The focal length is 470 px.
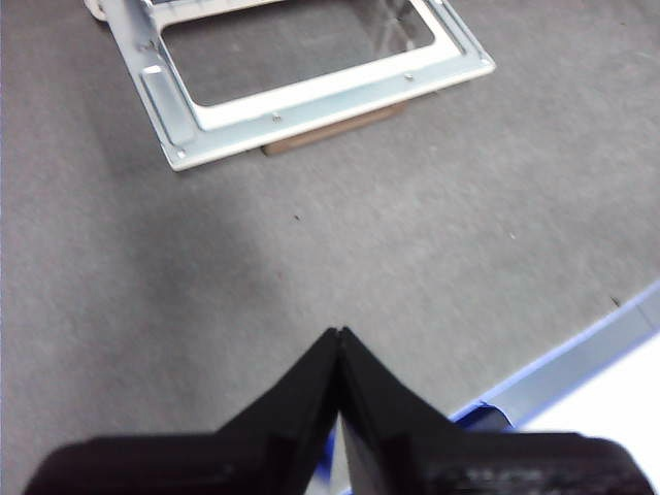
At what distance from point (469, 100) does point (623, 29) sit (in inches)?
9.23

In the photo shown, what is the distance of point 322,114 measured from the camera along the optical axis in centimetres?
36.2

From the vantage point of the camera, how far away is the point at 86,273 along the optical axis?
32.9 centimetres

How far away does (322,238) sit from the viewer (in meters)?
0.369

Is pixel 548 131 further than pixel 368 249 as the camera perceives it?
Yes

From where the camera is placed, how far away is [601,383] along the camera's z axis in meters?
0.363

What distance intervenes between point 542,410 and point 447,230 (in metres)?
0.154

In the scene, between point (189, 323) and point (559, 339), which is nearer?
point (189, 323)

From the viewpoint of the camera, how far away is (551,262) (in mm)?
396

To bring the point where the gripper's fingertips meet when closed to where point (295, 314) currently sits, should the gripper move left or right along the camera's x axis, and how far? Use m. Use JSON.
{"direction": "left", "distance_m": 0.032}

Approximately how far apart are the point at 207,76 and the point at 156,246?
163 mm

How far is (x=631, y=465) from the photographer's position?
5.3 centimetres

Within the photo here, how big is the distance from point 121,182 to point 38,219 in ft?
0.202

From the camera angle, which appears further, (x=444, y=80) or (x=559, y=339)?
(x=444, y=80)

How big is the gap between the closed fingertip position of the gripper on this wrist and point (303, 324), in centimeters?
22.1

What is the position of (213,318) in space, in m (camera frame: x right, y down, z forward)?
(-0.088, 0.050, 0.332)

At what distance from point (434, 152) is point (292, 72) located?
14.8 cm

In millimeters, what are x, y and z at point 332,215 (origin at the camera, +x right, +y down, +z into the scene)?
(-4, -27, 379)

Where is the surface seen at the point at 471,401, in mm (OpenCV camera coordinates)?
(97, 111, 340)

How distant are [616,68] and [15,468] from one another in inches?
24.70

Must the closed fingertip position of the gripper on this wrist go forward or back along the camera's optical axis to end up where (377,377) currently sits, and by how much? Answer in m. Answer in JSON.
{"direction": "back", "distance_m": 0.025}

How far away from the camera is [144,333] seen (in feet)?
1.050

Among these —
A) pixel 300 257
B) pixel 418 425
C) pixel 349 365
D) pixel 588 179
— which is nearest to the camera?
pixel 418 425

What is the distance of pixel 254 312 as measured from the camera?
1.108 ft

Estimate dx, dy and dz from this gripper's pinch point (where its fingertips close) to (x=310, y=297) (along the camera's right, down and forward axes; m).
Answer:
(-0.021, 0.007, 0.226)

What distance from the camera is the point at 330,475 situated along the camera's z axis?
0.298m

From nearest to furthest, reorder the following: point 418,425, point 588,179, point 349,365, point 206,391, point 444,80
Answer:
point 418,425 < point 349,365 < point 206,391 < point 444,80 < point 588,179
